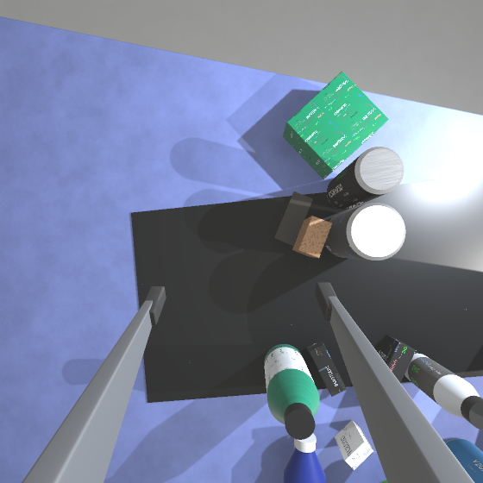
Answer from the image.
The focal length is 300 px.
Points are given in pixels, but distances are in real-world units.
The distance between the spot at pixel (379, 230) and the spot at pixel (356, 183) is 5.9 cm.
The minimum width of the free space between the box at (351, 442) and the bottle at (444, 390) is 10.3 cm.
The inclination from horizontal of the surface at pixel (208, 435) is 0 degrees.
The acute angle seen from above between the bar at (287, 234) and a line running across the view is 67 degrees.
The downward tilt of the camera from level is 87 degrees.
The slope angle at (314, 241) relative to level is 0 degrees.
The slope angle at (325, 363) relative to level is 0 degrees.
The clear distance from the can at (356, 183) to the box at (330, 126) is 0.9 cm.
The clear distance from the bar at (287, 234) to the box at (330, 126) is 3.5 cm.
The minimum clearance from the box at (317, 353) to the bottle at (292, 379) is 1.2 cm.
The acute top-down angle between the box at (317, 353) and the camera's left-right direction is 63 degrees.
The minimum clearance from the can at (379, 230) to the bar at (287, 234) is 3.3 cm.
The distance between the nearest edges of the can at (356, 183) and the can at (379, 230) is 0.7 cm.
